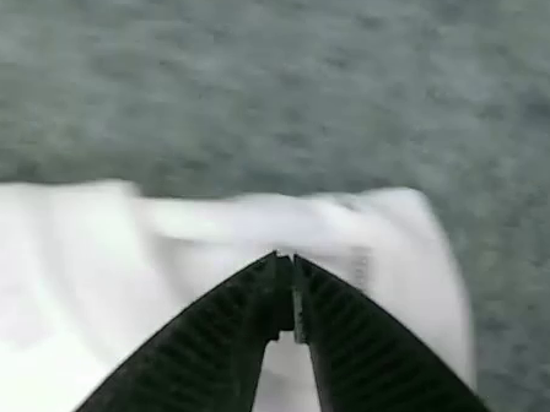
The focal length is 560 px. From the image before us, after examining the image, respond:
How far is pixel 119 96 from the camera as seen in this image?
0.128 meters

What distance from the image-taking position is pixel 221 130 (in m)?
0.129

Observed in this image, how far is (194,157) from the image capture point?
13.0 centimetres

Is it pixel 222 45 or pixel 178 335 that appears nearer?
pixel 178 335

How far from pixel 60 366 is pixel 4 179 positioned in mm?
44

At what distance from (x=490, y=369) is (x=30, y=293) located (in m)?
0.111

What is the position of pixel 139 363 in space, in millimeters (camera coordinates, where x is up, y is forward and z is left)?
(-27, 99, 24)

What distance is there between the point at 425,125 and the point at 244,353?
0.067 metres

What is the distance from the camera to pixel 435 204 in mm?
132

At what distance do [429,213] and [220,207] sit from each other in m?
0.050

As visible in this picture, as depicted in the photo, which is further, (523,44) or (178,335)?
(523,44)

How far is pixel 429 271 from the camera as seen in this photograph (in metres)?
0.128

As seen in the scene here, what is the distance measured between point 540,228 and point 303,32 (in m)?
0.074

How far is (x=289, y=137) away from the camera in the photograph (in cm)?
13.0

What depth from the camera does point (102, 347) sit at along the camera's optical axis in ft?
0.409

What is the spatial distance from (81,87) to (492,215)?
100 mm

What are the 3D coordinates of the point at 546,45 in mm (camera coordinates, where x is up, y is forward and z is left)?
(37, 127, -63)

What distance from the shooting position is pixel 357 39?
127 millimetres

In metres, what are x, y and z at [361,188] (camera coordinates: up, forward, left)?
(0.004, 0.132, -0.021)

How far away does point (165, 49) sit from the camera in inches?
4.98
